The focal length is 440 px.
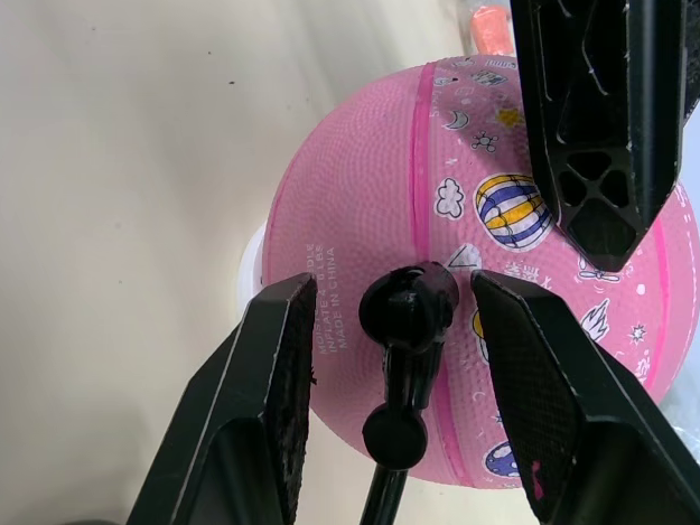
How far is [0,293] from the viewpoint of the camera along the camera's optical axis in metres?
0.141

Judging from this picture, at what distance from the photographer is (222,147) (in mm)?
218

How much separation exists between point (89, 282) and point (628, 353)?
0.581 feet

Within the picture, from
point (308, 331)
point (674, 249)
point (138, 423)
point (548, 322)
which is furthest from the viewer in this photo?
point (138, 423)

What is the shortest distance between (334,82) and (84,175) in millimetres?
180

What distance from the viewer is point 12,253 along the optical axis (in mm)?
146

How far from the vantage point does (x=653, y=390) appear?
0.124 m

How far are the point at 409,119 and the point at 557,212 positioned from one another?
46mm

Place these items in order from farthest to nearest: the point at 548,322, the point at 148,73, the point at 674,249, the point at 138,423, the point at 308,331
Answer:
1. the point at 148,73
2. the point at 138,423
3. the point at 674,249
4. the point at 308,331
5. the point at 548,322

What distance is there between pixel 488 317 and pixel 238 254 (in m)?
0.144

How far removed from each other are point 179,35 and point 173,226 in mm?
103

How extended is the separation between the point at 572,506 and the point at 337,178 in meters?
0.088

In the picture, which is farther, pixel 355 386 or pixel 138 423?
pixel 138 423

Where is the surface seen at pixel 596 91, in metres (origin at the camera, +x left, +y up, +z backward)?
(-0.047, 0.033, -0.082)

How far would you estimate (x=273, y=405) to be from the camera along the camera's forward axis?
0.062 m

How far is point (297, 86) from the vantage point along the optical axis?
26.8 cm

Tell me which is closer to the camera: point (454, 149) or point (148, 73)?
point (454, 149)

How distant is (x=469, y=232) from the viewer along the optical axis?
109 mm

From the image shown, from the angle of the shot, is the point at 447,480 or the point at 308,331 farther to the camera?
the point at 447,480

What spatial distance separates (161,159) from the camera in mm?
193

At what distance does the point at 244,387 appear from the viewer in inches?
2.44

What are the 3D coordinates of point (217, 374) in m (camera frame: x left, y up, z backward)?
(0.019, -0.016, -0.064)

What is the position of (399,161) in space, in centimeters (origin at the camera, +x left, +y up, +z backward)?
(-1.3, 2.7, -11.6)
